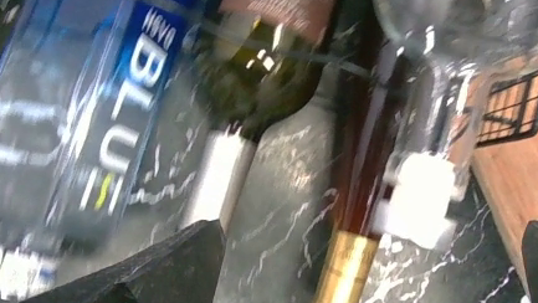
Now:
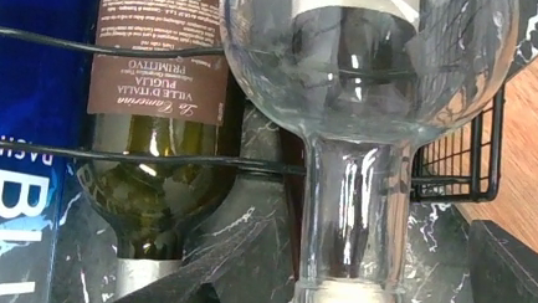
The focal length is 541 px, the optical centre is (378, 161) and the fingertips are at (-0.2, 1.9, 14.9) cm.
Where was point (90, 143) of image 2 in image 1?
[213, 35]
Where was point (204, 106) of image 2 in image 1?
[314, 25]
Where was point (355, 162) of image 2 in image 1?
[450, 75]
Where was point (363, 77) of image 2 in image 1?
[475, 15]
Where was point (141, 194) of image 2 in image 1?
[241, 85]
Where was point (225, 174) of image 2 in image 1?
[310, 86]
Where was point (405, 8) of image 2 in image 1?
out of view
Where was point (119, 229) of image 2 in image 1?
[218, 107]
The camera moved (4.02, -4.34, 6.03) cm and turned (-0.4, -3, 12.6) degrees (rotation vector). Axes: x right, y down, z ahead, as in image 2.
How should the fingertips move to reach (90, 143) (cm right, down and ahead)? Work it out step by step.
Same point in image 1: (213, 35)
Lens distortion: small
With the camera's turn undone = (213, 35) rotated by (0.4, 3, -12.6) degrees = (220, 68)
Shift in x = 220 − 90 = 130 px
Pixels from centre = 220 − 378 = -158 px
Depth = (focal length × move right − pixels from centre × move ahead) / shift = (541 × 4.02 − (-158) × 6.03) / 130 = (2174.82 − (-952.74)) / 130 = 3127.56 / 130 = 24.1 cm
Right of the camera = (x − centre x) × depth / focal length = (90 − 378) × 24.1 / 541 = -12.8 cm
Down from the camera = (y − centre y) × depth / focal length = (143 − 161) × 24.1 / 541 = -0.8 cm
Offset = (right, down, depth) − fingertips = (-12.8, -0.8, 24.1) − (-0.2, 1.9, 14.9) = (-12.6, -2.7, 9.2) cm
Between the fingers? no
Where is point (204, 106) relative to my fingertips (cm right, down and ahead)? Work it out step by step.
Same point in image 1: (314, 25)
Lens distortion: small
With the camera's turn undone = (314, 25) rotated by (0.4, 3, -12.6) degrees = (314, 36)
Shift in x = 314 − 204 = 110 px
Pixels from centre = 314 − 378 = -64 px
Depth = (focal length × move right − pixels from centre × move ahead) / shift = (541 × 4.02 − (-64) × 6.03) / 110 = (2174.82 − (-385.92)) / 110 = 2560.74 / 110 = 23.3 cm
Right of the camera = (x − centre x) × depth / focal length = (204 − 378) × 23.3 / 541 = -7.5 cm
Down from the camera = (y − centre y) × depth / focal length = (106 − 161) × 23.3 / 541 = -2.4 cm
Offset = (right, down, depth) − fingertips = (-7.5, -2.4, 23.3) − (-0.2, 1.9, 14.9) = (-7.3, -4.3, 8.4) cm
Between the fingers? no
